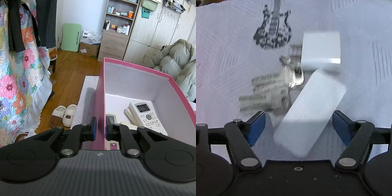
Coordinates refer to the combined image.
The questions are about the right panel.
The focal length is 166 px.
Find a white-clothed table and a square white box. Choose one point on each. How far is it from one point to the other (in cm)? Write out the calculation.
White-clothed table: at (378, 47), depth ≈ 17.9 cm
Square white box: at (321, 50), depth ≈ 16.4 cm
Gap in the image plane ≈ 7.2 cm
Depth gap = 17.9 - 16.4 = 1.5 cm
Distance = sqrt(gap in the image plane^2 + depth gap^2) = sqrt(7.2^2 + 1.5^2) = 7.4 cm
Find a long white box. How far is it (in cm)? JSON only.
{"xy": [311, 112], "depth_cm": 13.8}
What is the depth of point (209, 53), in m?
0.210
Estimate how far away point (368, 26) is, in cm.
19.0
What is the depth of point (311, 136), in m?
0.131
